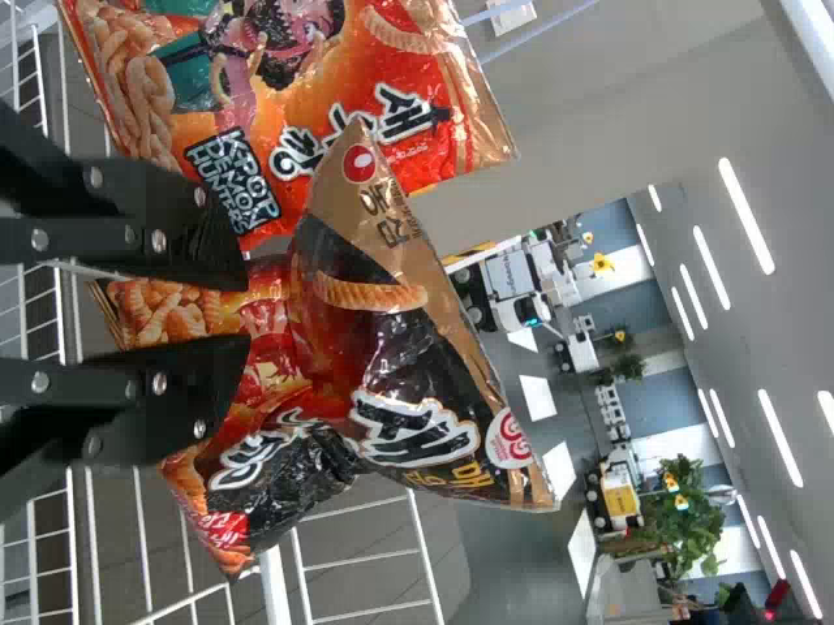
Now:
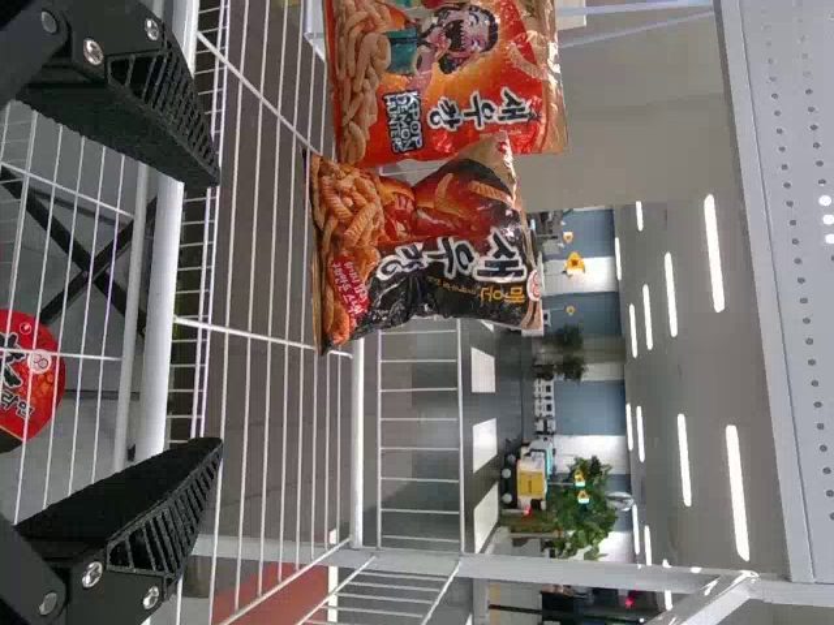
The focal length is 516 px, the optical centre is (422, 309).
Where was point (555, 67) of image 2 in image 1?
[455, 29]
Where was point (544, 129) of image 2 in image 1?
[463, 131]
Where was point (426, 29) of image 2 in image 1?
[216, 25]
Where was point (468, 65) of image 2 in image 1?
[311, 67]
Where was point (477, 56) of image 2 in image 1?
[322, 48]
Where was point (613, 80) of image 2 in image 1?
[582, 62]
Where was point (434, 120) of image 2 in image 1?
[283, 167]
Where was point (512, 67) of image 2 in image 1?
[382, 47]
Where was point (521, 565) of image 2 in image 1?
out of view
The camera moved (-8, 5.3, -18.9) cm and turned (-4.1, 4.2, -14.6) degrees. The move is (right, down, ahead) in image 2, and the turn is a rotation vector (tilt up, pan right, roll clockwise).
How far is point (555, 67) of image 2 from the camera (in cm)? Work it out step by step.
Same point in image 1: (455, 29)
Lens distortion: small
Without the rotation = (455, 29) rotated by (4.1, -4.2, 14.6) degrees = (495, -5)
Disparity in y = -5 - 67 = -72 px
Pixels from centre = -5 - 309 = -314 px
Depth = (focal length * move down - pixels from centre * move ahead) / disparity = (516 * 5.3 - (-314) * (-18.9)) / (-72) = (2734.8 - 5934.6) / (-72) = -3199.8 / (-72) = 44.4 cm
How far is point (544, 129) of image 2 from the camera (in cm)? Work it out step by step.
Same point in image 1: (463, 131)
Lens distortion: small
Without the rotation = (463, 131) rotated by (4.1, -4.2, 14.6) degrees = (475, 102)
Disparity in x = 475 - 544 = -69 px
Pixels from centre = 475 - 422 = 53 px
Depth = (focal length * move right - pixels from centre * move ahead) / disparity = (516 * (-8) - 53 * (-18.9)) / (-69) = (-4128 - (-1001.7)) / (-69) = -3126.3 / (-69) = 45.3 cm
